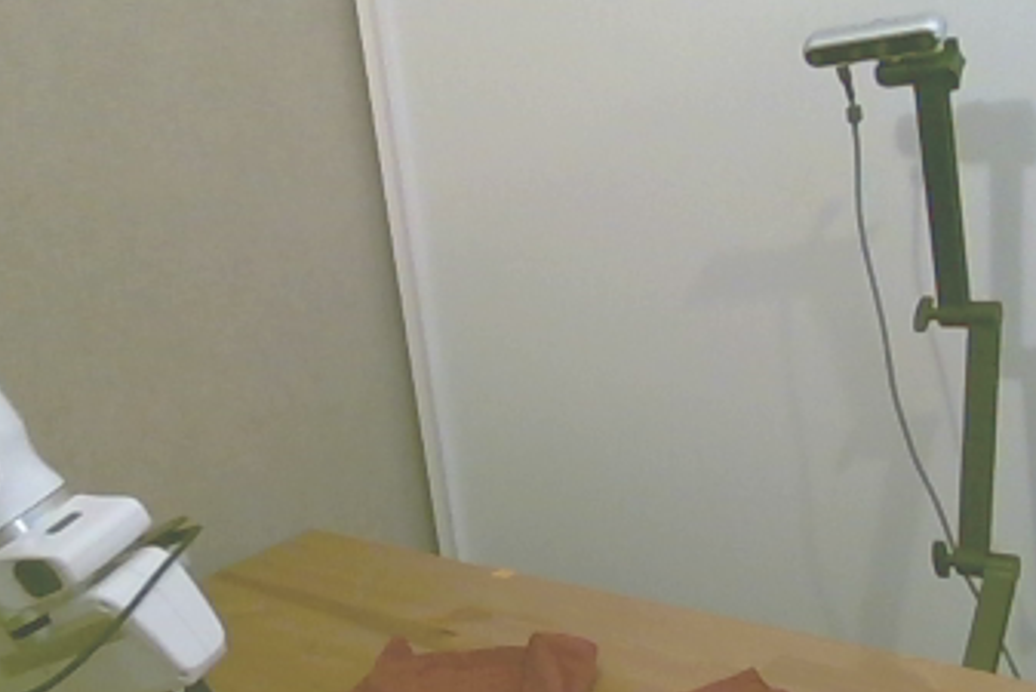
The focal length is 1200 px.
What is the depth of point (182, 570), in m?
0.677
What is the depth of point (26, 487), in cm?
68.3
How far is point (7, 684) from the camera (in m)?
0.753
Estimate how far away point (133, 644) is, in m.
0.669
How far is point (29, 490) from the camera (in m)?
0.683
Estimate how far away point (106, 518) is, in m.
0.668
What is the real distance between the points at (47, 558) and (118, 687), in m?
0.098
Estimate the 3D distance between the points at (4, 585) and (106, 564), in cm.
6.1
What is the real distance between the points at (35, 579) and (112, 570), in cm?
4.3
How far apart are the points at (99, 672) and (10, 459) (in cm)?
13.3
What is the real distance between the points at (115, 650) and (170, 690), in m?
0.039
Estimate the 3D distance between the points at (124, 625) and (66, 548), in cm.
5.5
